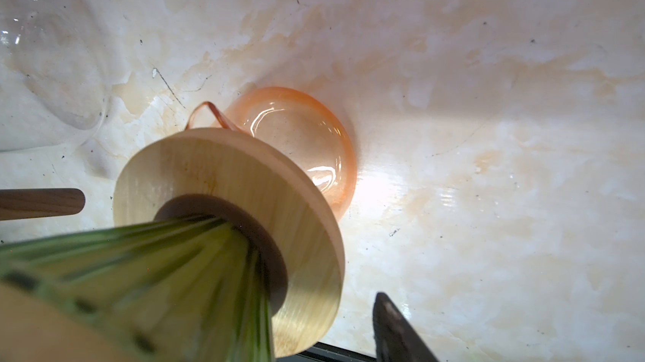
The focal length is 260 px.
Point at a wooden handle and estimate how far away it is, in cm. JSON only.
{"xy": [11, 204], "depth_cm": 18.2}
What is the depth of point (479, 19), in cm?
13.2
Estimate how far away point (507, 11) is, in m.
0.128
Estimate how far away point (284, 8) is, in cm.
15.5
